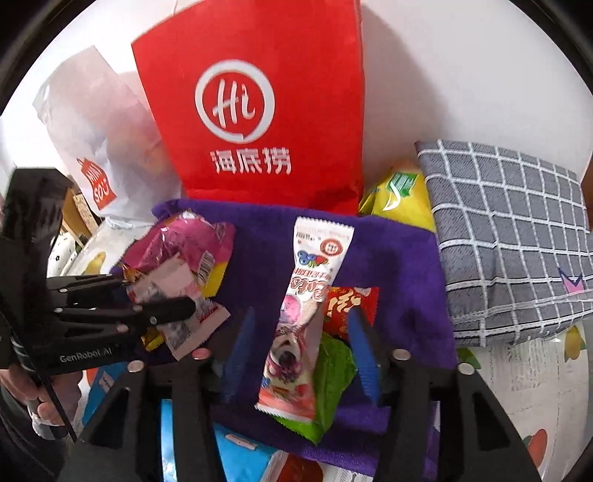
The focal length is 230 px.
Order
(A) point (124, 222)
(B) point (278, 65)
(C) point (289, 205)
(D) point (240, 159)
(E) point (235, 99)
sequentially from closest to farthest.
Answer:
(B) point (278, 65)
(E) point (235, 99)
(D) point (240, 159)
(C) point (289, 205)
(A) point (124, 222)

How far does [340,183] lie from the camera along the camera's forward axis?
0.692 ft

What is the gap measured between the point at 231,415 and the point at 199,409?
0.120 m

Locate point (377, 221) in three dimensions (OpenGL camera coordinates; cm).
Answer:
(7.5, 3.0, -21.5)

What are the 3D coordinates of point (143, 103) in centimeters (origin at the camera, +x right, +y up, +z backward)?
(-22.7, 21.4, -21.4)

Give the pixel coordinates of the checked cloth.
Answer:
(512, 237)

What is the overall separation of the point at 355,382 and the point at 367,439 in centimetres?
4.8

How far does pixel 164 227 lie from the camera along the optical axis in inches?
8.20

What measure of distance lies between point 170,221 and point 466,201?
31.1 centimetres

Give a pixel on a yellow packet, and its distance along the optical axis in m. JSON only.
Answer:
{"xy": [402, 198], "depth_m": 0.218}

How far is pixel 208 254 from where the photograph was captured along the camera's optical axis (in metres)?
0.213

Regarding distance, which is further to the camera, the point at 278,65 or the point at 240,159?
the point at 240,159

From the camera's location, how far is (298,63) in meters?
0.129

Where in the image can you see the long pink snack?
[300, 315]

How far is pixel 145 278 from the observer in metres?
0.168

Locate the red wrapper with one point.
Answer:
(352,304)

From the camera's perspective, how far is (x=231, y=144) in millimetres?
201

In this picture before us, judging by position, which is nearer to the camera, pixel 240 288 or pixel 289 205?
pixel 240 288

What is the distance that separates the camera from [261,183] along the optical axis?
231 mm

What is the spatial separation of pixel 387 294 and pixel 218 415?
17.7 cm

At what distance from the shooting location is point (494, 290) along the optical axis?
14.5 cm
